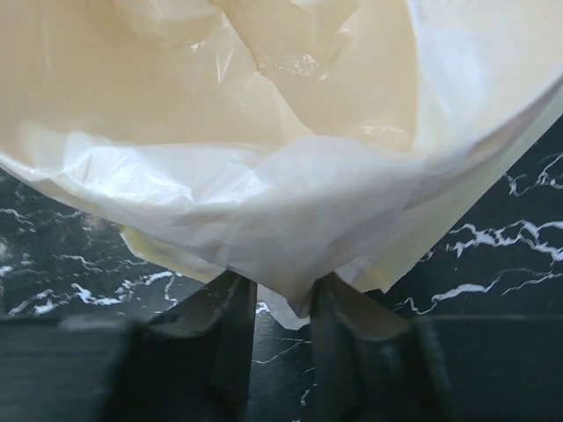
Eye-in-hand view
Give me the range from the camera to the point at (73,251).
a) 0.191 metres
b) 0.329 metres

b

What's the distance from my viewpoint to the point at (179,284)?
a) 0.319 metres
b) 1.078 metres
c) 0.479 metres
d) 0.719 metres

a

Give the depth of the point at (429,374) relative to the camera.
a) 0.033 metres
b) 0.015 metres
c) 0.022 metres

a

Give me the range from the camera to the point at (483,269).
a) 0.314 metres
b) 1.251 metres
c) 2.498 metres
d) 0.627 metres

a

